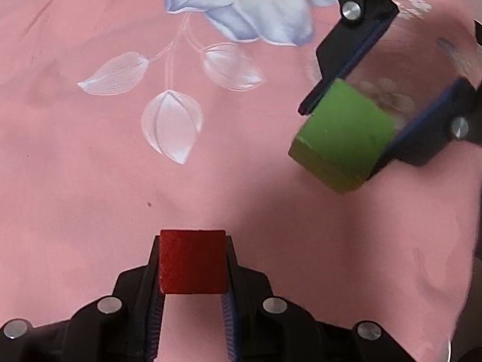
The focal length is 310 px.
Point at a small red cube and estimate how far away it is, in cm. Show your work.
Position in the image: (190, 255)
Endpoints: (158, 262), (226, 262)
Apparent size = 226 − 158 = 68 px
True size ≈ 2.0 cm
Depth = focal length × true size ÷ apparent size = 310 × 2.0 ÷ 68 = 9.1 cm
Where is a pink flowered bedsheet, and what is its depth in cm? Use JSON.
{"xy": [91, 70], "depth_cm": 25.7}
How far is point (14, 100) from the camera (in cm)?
25.8
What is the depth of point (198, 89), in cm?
23.2
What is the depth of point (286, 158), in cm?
19.9
